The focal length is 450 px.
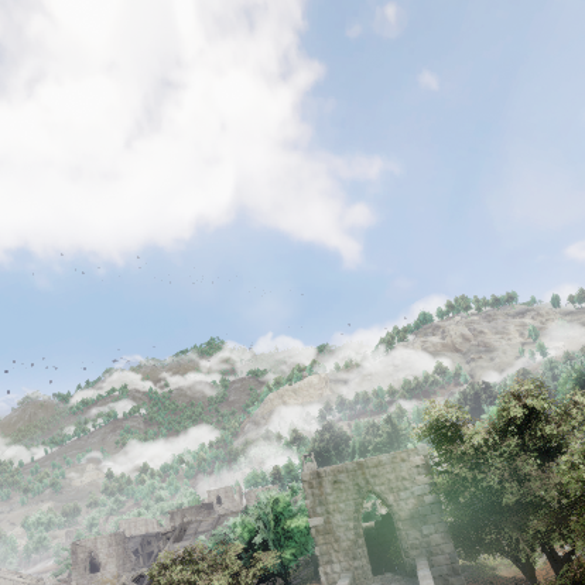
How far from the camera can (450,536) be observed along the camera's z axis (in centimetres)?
1817

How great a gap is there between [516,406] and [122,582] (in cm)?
3190

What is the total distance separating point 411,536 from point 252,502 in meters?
62.6

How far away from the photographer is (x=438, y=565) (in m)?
17.8

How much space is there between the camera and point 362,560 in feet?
60.6

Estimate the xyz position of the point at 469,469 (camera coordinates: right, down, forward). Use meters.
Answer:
(7.93, 8.16, 19.00)

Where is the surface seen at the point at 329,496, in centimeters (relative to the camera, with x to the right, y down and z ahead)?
(179, 982, 1986)

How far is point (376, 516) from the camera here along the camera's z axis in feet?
124

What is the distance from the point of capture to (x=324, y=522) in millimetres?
19483

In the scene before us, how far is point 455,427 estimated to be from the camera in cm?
2098

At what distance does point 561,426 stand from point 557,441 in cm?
89

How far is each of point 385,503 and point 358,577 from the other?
3382 mm

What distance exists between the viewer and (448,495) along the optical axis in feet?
61.0

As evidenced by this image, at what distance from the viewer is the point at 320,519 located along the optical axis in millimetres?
19520

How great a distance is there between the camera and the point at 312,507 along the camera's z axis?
19838 mm

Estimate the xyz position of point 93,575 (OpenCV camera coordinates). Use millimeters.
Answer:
(-24548, 35808, 51678)

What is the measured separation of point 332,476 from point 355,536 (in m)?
2.77
